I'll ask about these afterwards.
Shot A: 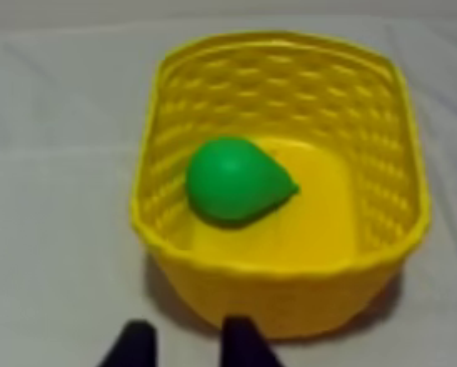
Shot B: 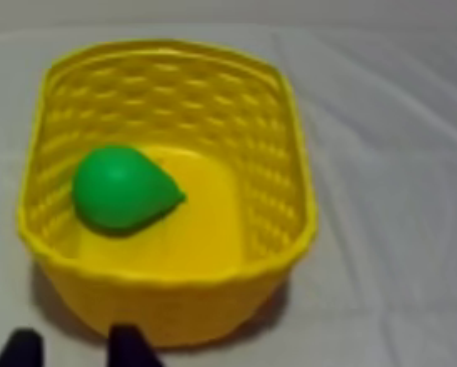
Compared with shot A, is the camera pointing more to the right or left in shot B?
right
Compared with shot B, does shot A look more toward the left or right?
left
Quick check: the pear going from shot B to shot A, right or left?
right
